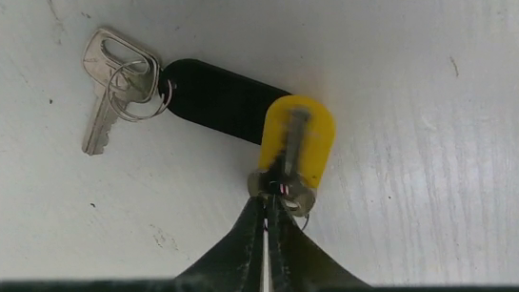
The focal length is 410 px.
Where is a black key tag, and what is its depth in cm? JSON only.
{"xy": [220, 99], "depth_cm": 12.9}
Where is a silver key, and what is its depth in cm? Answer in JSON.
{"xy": [136, 83], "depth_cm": 13.1}
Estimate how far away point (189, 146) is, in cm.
14.6
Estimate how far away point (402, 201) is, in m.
0.149
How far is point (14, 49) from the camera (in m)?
0.131
